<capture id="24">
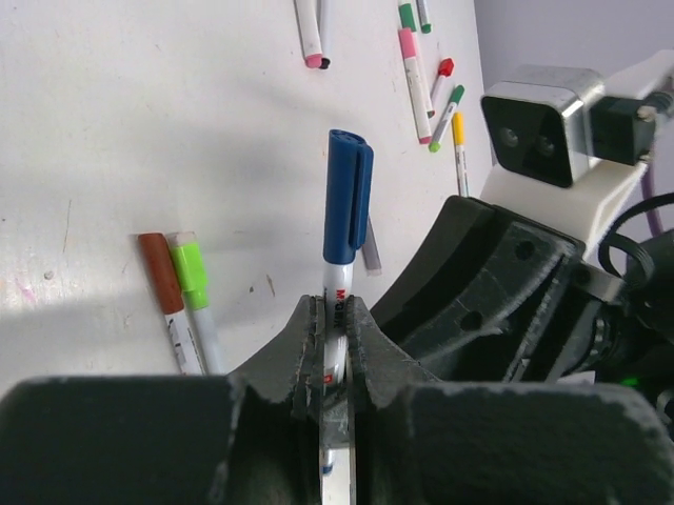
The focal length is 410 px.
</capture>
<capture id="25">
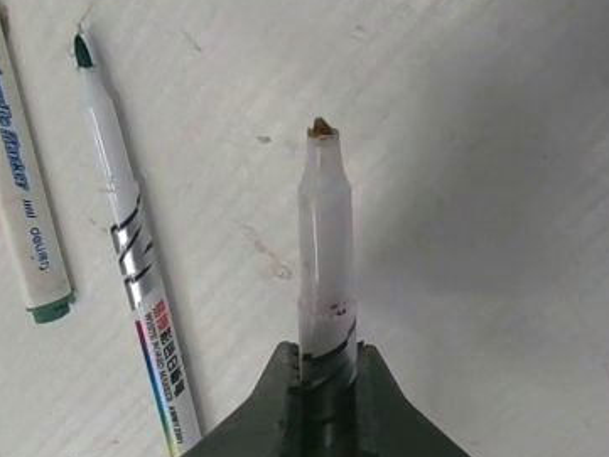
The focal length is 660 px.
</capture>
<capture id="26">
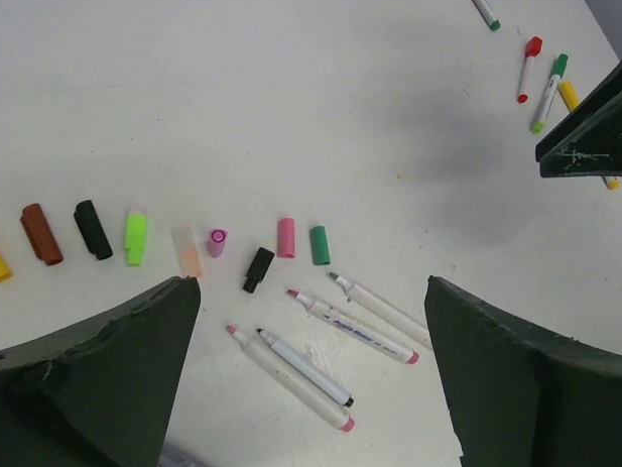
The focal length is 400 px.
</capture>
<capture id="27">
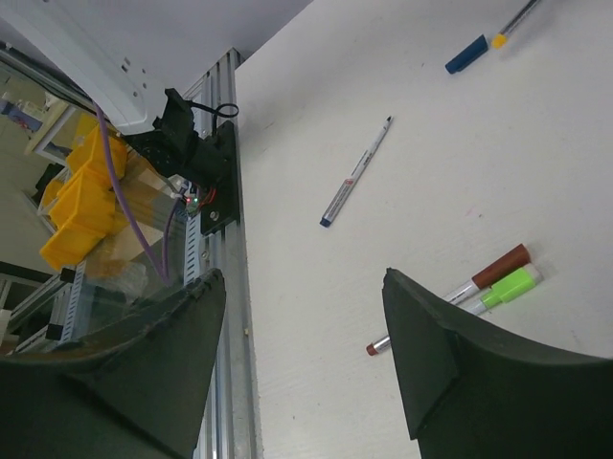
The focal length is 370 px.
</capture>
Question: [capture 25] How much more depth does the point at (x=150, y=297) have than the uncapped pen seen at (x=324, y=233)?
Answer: 6.6 cm

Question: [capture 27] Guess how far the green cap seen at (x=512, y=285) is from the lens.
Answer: 25.0 cm

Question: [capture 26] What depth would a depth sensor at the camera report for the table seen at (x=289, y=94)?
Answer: 36.3 cm

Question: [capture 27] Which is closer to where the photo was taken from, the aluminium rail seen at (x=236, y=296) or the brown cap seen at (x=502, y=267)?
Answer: The brown cap

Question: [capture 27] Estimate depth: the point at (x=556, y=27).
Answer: 31.5 cm

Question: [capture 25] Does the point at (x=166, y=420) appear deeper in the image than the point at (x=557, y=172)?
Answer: Yes

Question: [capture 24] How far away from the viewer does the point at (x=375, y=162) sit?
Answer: 38.2 cm

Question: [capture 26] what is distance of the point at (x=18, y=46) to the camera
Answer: 30.4 cm

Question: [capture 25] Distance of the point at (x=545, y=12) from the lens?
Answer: 12.9 cm

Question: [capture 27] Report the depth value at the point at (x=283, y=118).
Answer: 51.6 cm

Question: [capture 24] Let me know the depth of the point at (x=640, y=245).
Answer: 20.2 cm

